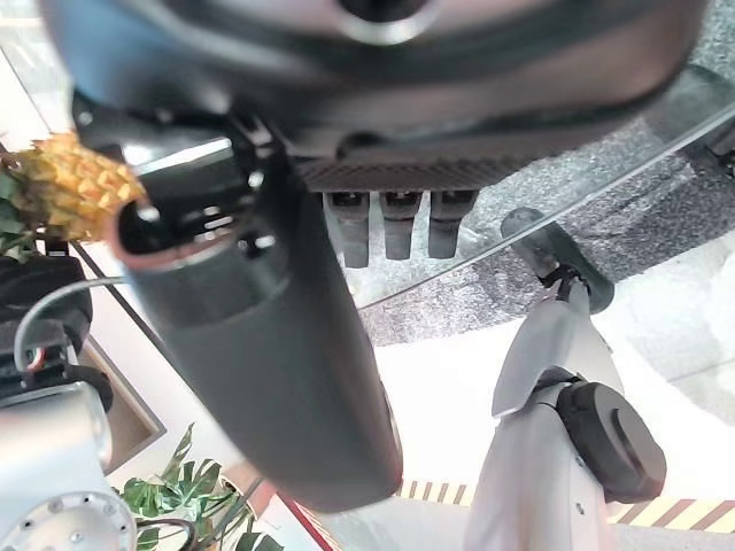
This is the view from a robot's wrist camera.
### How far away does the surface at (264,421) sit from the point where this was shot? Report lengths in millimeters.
Looks like 74 mm.

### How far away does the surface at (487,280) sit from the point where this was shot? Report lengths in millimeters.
Looks like 790 mm.

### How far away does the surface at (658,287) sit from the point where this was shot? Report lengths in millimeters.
Looks like 621 mm.

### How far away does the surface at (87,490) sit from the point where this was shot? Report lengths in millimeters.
Looks like 215 mm.

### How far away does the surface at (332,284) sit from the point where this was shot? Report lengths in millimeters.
Looks like 74 mm.

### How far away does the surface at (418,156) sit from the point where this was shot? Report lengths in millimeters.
Looks like 63 mm.

